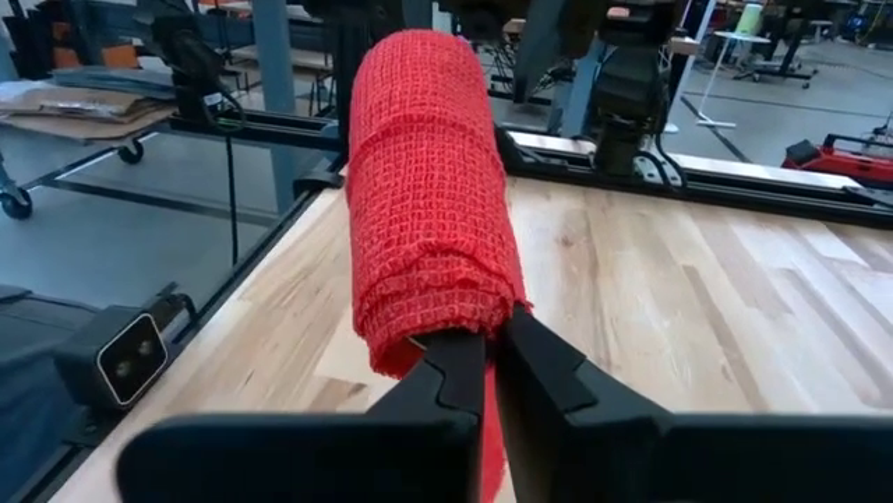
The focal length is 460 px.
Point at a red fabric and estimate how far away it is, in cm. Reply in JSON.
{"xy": [438, 281], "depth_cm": 9.5}
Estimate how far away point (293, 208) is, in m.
0.501
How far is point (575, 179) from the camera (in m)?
0.607
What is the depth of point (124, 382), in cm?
26.9
